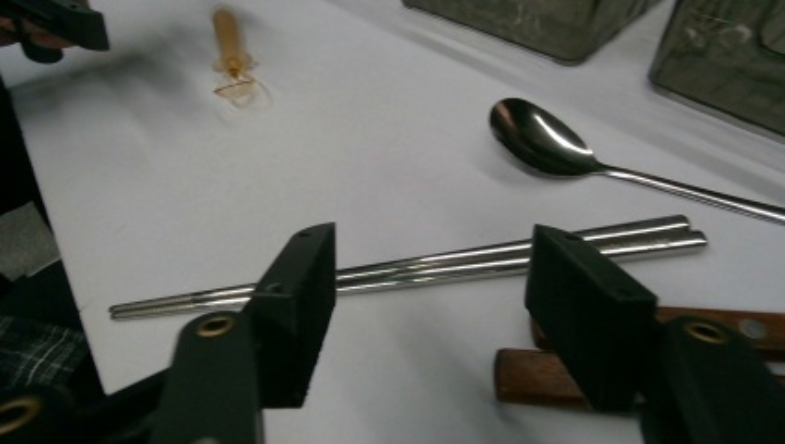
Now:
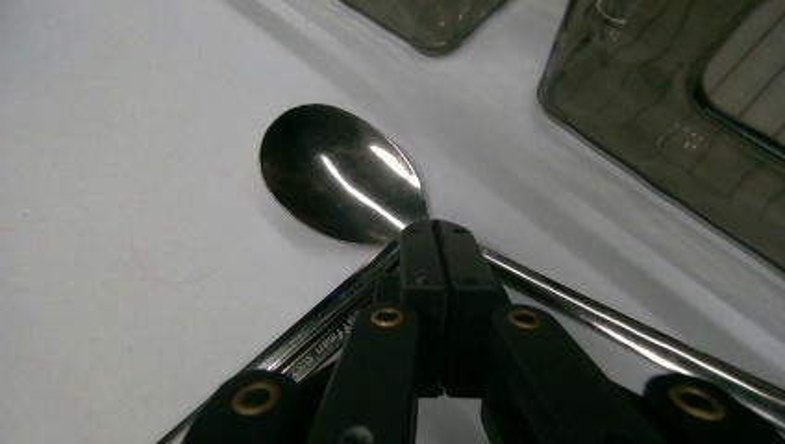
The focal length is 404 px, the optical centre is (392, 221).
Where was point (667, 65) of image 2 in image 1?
[740, 34]
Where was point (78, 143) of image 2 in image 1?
[335, 120]
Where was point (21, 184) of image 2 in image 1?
[302, 141]
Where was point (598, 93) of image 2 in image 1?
[694, 65]
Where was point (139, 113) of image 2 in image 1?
[373, 103]
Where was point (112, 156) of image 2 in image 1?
[359, 125]
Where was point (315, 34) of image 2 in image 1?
[485, 58]
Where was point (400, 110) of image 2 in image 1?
[552, 93]
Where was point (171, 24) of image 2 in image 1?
[385, 59]
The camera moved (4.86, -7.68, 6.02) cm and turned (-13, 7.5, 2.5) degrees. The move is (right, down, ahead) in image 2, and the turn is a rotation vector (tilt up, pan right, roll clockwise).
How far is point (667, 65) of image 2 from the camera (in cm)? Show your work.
Same point in image 1: (740, 34)
Lens distortion: small
Without the rotation = (740, 34) rotated by (13, -7.5, -2.5) degrees = (687, -80)
Parallax in y = -80 − 65 = -145 px
Pixels from centre = -80 − 221 = -301 px
Depth = (focal length × move down − pixels from centre × move ahead) / parallax = (404 × (-7.68) − (-301) × 6.02) / (-145) = (-3102.72 − (-1812.02)) / (-145) = -1290.7 / (-145) = 8.9 cm
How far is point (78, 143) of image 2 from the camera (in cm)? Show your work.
Same point in image 1: (335, 120)
Lens distortion: small
Without the rotation = (335, 120) rotated by (13, -7.5, -2.5) degrees = (265, 14)
Parallax in x = 265 − 78 = 187 px
Pixels from centre = 265 − 392 = -127 px
Depth = (focal length × move right − pixels from centre × move ahead) / parallax = (404 × 4.86 − (-127) × 6.02) / 187 = (1963.44 − (-764.54)) / 187 = 2727.98 / 187 = 14.6 cm
